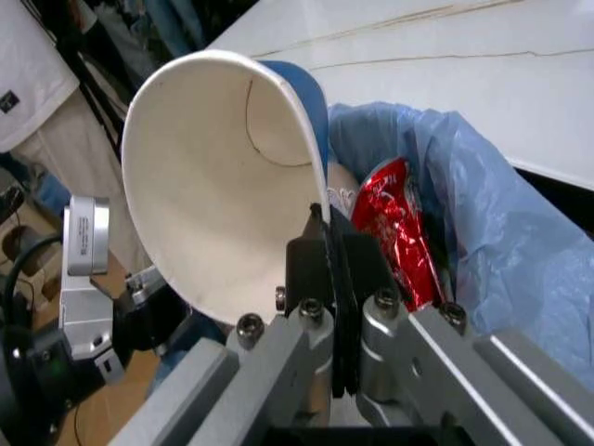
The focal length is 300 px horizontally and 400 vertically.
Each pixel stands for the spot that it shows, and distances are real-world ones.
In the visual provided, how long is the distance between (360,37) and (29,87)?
39.99 inches

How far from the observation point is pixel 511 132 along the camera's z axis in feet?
0.78

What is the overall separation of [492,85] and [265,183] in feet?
0.75

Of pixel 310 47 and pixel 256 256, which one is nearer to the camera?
pixel 256 256

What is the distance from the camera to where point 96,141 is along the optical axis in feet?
3.60

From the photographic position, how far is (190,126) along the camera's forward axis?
0.17 meters

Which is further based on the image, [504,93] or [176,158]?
[504,93]

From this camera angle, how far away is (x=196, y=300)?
17.9 centimetres

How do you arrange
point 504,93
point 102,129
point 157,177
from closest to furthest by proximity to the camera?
point 157,177 → point 504,93 → point 102,129

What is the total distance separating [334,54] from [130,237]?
1.15 m

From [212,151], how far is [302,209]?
0.206 ft

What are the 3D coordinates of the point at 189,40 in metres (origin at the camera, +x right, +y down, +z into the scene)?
(-0.724, -0.943, 2.032)

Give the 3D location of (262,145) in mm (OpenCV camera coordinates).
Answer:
(-22, -39, 200)

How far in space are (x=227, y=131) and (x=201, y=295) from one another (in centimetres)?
7.7

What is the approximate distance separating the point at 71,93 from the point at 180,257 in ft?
3.71

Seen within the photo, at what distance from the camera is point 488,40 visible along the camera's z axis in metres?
0.31

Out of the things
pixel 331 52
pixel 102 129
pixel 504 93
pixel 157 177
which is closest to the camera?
pixel 157 177

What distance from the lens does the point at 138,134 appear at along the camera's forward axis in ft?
0.51

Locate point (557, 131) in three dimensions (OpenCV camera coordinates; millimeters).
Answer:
(196, -52, 221)

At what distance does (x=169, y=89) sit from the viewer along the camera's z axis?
0.15 meters

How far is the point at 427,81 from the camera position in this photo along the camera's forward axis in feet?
1.03

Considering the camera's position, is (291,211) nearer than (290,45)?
Yes

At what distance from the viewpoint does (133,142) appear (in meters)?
0.16
